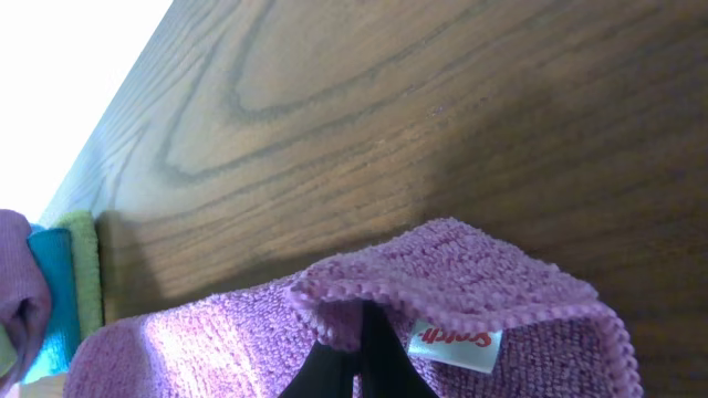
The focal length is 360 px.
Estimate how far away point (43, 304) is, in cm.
27.9
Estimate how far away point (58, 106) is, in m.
0.368
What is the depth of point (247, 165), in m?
0.166
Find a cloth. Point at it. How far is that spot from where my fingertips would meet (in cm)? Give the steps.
Where the fingertips would meet: at (349, 329), depth ~ 9.5 cm
Cloth: at (25, 299), depth ~ 27.2 cm
Ahead = object depth - fingertip depth = 27.2 - 9.5 = 17.7 cm
Right of the fingertips ~ -24.8 cm
Down from the fingertips ~ 4.3 cm
Total distance = sqrt(ahead**2 + right**2 + down**2) = sqrt(17.7**2 + (-24.8)**2 + 4.3**2) = 30.8 cm
